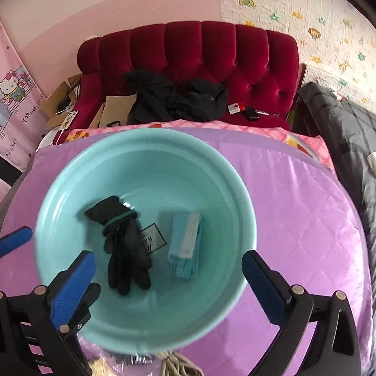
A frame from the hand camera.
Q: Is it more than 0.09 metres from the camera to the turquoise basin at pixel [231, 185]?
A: yes
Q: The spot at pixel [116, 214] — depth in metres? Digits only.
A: 0.232
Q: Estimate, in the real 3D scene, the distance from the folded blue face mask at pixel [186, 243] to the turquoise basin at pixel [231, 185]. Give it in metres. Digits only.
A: 0.090
